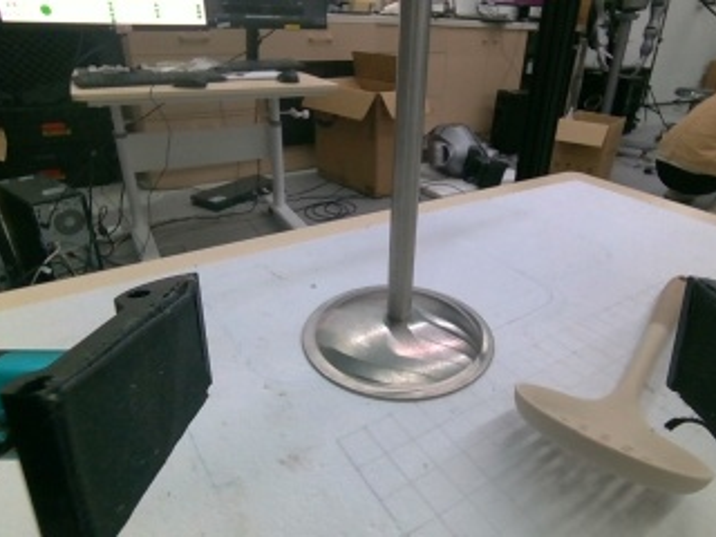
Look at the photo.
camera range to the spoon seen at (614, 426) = 0.248 m
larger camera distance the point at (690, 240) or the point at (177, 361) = The point at (690, 240)
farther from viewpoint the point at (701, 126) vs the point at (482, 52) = The point at (482, 52)
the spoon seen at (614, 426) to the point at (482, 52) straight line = 3.173 m
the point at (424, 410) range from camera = 0.314 m
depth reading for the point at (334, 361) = 0.353 m
